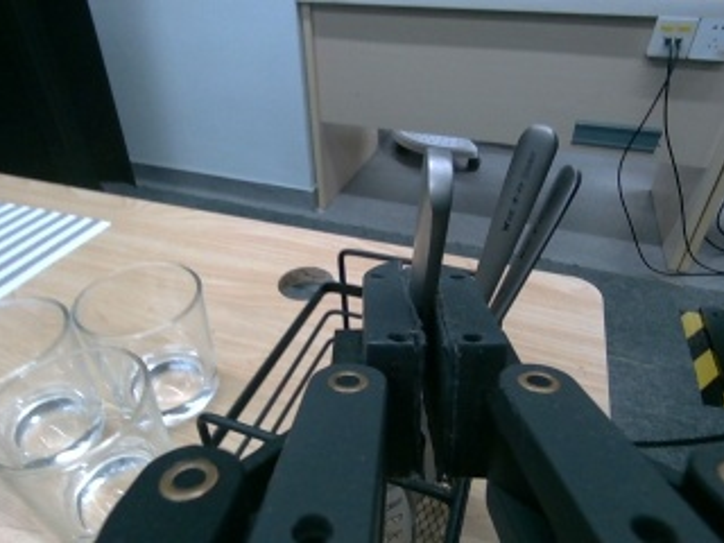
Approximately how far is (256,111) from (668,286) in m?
1.371

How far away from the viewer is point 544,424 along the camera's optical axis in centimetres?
6.1

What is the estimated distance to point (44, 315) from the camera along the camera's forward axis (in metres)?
0.302

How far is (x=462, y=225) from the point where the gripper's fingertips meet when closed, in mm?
1595

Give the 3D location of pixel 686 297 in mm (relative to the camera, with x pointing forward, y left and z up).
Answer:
(1341, -902, -72)

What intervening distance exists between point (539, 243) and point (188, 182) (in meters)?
1.895

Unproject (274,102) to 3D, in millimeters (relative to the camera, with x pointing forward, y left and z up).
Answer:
(1586, 280, 543)

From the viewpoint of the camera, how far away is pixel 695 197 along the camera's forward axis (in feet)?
4.258

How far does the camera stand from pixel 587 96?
126.2 cm

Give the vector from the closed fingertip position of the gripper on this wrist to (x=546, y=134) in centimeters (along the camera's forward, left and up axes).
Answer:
(4.4, -4.9, 5.1)

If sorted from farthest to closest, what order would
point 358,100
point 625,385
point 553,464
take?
point 358,100, point 625,385, point 553,464

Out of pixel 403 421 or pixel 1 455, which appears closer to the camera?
pixel 403 421

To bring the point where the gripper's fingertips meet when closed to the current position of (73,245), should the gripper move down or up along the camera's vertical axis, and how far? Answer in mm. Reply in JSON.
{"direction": "up", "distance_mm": 33}

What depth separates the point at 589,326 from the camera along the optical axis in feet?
1.273

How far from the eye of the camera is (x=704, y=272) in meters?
1.424

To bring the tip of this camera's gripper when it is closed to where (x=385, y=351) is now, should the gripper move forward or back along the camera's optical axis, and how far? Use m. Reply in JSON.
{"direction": "back", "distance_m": 0.034}

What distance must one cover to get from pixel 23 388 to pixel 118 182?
163.5cm

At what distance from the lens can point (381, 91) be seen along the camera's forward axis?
1.473 metres

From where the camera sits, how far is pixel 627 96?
4.022 feet

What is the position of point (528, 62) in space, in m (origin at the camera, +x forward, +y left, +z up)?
(1.270, -0.434, 0.546)

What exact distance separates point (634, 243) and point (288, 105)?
1195 millimetres

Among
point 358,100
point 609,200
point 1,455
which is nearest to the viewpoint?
point 1,455

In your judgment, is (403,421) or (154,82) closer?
(403,421)

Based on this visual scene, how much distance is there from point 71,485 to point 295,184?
158.8 cm

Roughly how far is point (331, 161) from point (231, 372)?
146.5 centimetres

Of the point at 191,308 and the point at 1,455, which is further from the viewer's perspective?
the point at 191,308

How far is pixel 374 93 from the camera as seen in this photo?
1.484 m
